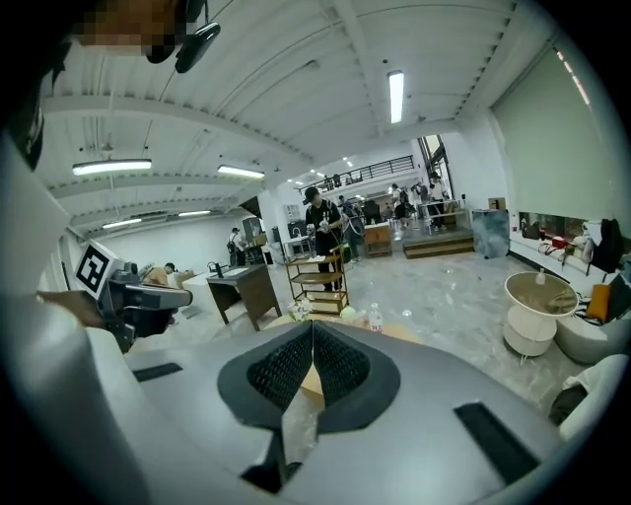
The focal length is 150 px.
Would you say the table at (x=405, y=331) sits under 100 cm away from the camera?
Yes.
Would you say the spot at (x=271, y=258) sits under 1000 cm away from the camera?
Yes.
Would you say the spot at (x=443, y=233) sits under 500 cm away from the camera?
Yes.
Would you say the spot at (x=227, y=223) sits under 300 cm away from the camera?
No.
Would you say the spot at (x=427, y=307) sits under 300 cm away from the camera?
Yes.
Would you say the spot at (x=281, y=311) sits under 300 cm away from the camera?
Yes.
